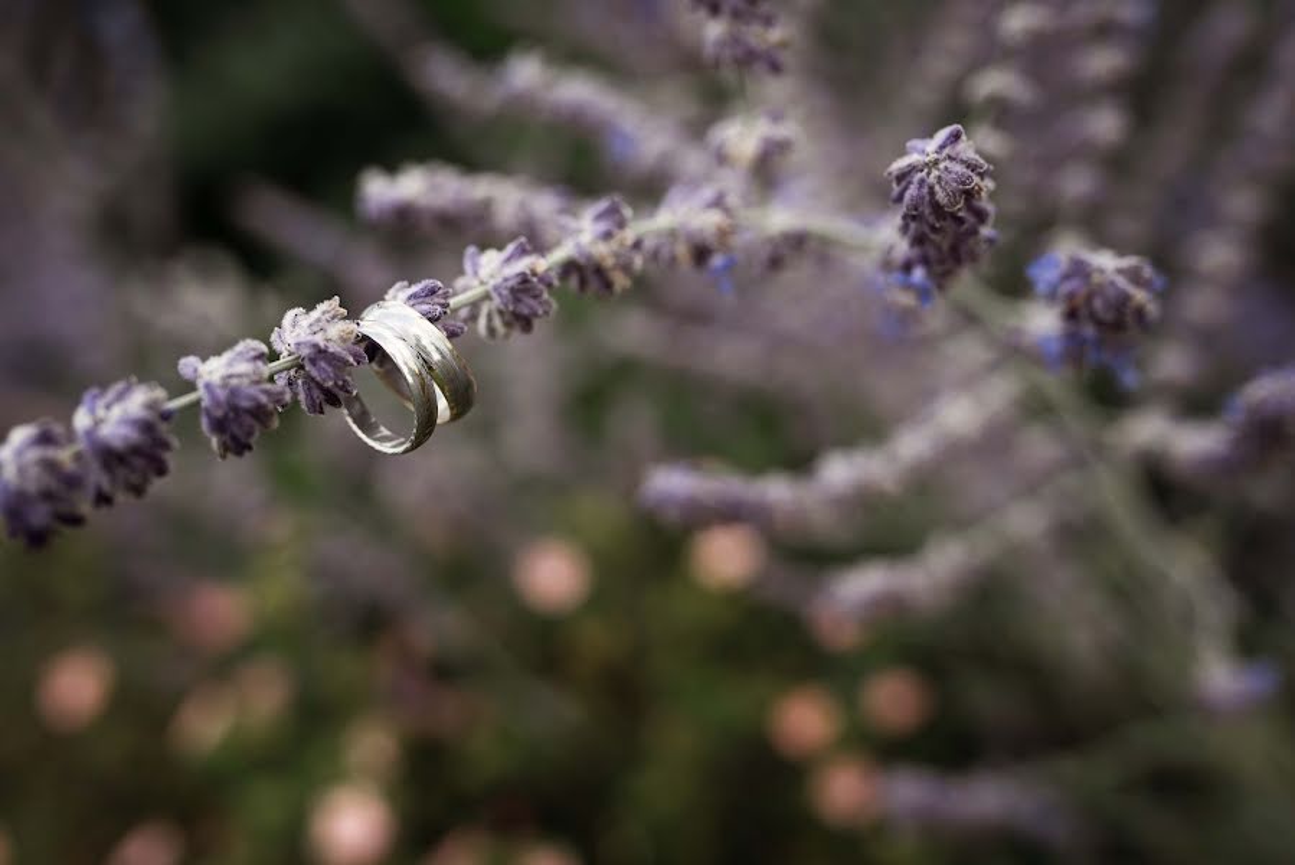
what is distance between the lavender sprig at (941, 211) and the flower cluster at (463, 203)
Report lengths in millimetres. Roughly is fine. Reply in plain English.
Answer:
Straight-line distance, the lavender sprig at (941, 211) to the flower cluster at (463, 203): 96 millimetres.
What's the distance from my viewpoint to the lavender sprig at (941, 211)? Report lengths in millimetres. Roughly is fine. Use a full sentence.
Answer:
From where the picture was taken, the lavender sprig at (941, 211) is about 222 millimetres away.
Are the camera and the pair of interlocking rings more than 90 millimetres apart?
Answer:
yes
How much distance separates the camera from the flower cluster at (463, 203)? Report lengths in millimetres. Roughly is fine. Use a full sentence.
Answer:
The distance between the camera and the flower cluster at (463, 203) comes out to 282 millimetres.
